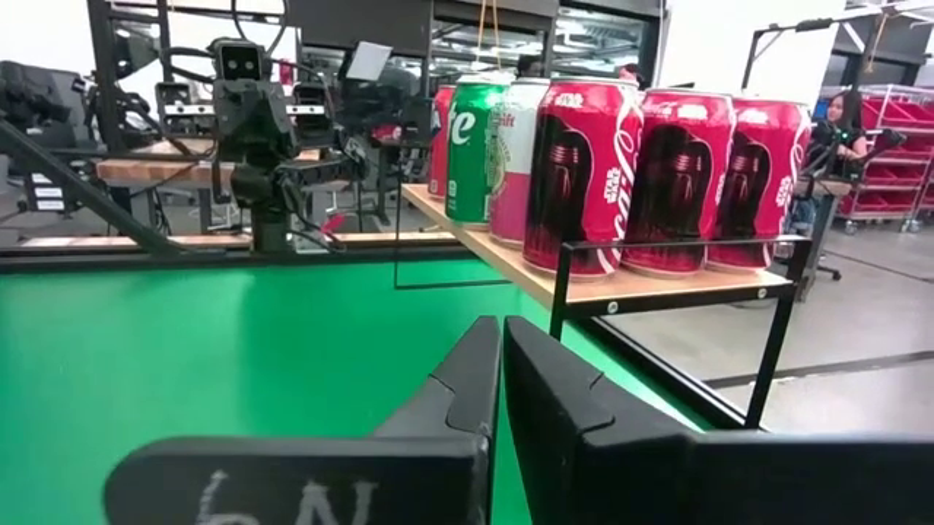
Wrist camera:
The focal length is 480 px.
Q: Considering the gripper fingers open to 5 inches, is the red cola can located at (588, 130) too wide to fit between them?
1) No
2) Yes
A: 1
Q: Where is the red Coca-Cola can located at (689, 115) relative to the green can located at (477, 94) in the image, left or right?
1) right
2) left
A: 1
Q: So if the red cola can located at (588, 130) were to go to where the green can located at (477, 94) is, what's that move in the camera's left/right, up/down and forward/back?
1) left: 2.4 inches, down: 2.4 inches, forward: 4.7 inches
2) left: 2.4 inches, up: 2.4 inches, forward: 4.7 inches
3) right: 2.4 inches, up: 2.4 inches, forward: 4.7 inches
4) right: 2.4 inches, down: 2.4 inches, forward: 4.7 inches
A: 2
